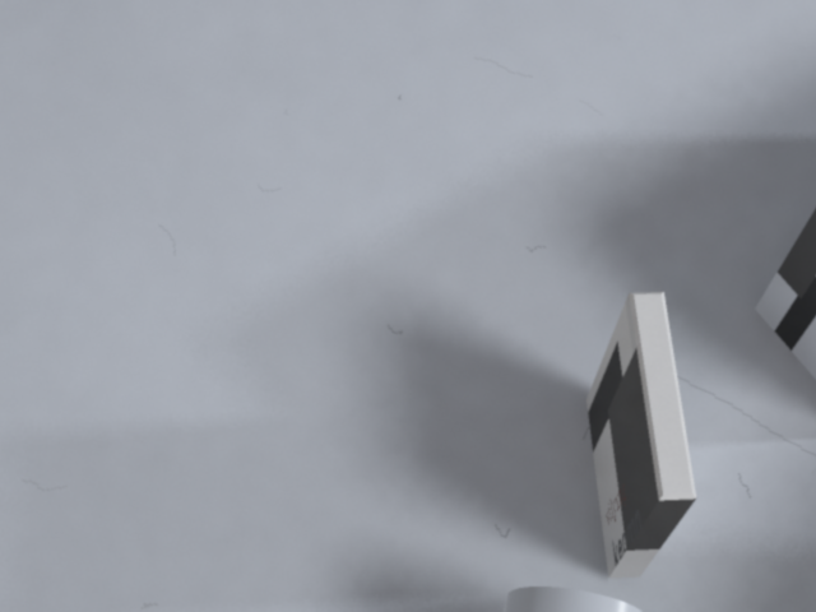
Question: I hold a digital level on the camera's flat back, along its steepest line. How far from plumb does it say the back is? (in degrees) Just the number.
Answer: 64

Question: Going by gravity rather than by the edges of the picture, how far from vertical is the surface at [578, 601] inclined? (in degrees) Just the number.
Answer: 83

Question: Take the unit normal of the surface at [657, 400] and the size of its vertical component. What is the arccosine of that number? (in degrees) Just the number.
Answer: 0

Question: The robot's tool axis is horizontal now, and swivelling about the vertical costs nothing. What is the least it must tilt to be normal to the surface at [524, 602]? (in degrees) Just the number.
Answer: 38

